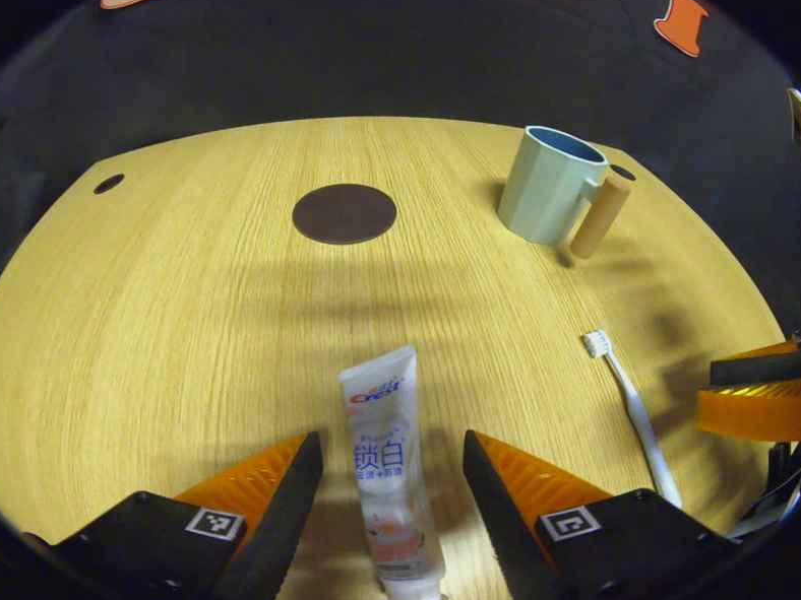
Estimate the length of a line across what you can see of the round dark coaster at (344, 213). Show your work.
Physical span ~ 9.7 cm
Opposite edges: (292, 214), (396, 214)
Span in pixels = 396 - 292 = 104 px
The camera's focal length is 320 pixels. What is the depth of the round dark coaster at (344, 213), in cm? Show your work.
Distance = focal length * physical span / span in pixels = 320 * 9.7 / 104 = 29.8 cm
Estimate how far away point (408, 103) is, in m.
0.456
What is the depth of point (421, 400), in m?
0.182
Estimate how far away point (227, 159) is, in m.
0.349
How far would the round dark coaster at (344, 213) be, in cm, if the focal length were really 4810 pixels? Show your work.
Distance = focal length * physical span / span in pixels = 4810 * 9.7 / 104 = 448.6 cm
